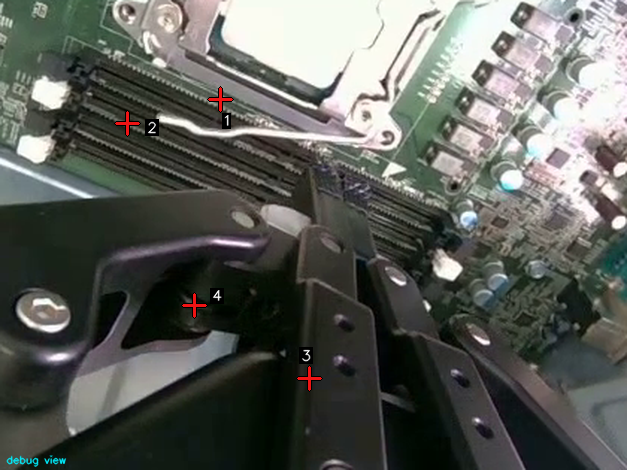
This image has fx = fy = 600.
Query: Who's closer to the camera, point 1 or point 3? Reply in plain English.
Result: Between point 1 and point 3, the one more in the foreground is point 3.
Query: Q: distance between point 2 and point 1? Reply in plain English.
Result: A string stretched from point 2 to point 1 would measure 3.3 cm.
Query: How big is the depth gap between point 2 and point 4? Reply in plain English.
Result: Relative to the camera, point 2 is deeper than point 4 by 9.4 cm.
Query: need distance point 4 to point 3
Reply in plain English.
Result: In the real scene, point 4 and point 3 are separated by 3.7 cm, point to point.
